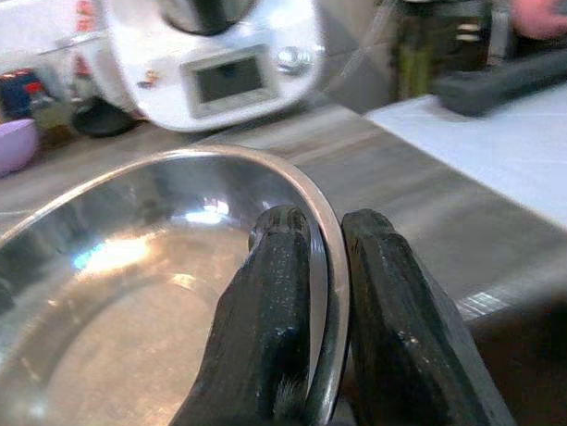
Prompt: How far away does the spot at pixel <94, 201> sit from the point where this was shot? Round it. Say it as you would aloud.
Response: seven inches

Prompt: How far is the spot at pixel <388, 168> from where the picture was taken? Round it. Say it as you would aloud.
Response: thirteen inches

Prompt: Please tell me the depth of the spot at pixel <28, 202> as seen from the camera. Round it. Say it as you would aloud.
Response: eighteen inches

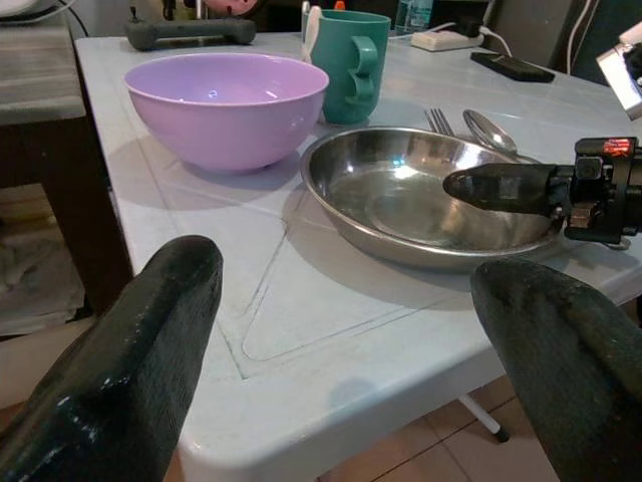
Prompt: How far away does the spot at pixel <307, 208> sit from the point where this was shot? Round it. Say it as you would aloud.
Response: eleven inches

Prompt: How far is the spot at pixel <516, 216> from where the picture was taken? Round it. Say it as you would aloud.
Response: ten inches

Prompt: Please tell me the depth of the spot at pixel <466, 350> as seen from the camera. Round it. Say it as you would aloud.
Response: seven inches

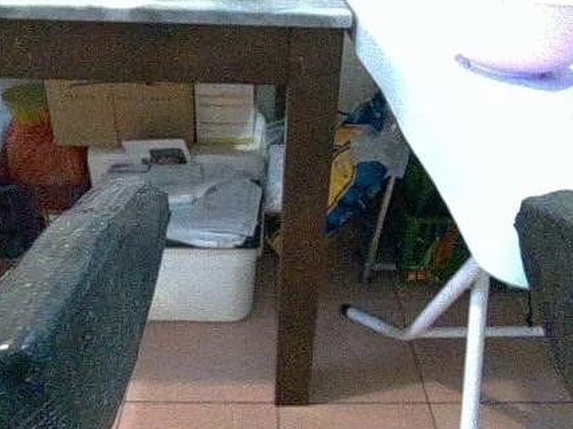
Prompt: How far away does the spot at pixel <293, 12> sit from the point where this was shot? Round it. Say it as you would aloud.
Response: twenty-three inches

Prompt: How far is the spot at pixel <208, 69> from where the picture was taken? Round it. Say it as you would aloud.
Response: twenty-five inches

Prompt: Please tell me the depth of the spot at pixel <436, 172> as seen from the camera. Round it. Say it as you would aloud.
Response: thirteen inches

